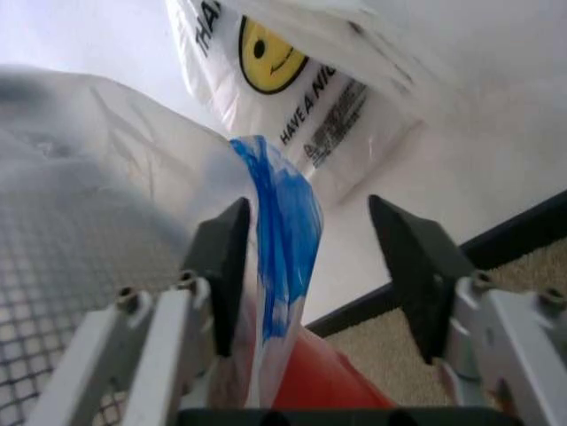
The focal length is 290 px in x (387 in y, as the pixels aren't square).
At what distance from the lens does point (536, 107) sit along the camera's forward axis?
309mm

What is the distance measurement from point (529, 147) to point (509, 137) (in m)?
0.023

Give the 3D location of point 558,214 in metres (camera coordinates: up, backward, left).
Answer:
(0.001, -0.353, -0.346)

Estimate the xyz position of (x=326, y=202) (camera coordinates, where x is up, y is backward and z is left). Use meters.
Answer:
(0.016, -0.487, -0.078)

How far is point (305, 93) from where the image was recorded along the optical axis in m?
0.373

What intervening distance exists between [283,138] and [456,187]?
250 mm

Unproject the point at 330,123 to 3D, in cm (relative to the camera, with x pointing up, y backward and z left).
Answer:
(9.3, -38.7, -6.7)

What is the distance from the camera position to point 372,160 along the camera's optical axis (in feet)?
1.327

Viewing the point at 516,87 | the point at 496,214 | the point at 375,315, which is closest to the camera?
the point at 516,87

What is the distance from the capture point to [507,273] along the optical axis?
41.1 centimetres

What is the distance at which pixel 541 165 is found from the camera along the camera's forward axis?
337mm

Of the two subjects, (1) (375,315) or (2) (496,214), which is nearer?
(2) (496,214)

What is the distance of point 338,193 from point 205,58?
0.253 m

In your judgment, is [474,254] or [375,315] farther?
[375,315]

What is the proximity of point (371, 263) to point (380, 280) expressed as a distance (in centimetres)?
4.0

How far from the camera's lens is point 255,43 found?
361 millimetres

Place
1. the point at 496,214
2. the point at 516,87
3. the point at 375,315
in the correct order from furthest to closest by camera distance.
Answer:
1. the point at 375,315
2. the point at 496,214
3. the point at 516,87

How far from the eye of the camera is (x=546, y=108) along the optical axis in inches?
12.03

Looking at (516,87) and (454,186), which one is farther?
(454,186)

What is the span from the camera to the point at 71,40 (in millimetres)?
567

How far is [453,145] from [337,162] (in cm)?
15.0

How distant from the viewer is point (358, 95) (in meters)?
0.355

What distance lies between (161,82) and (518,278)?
0.620 meters
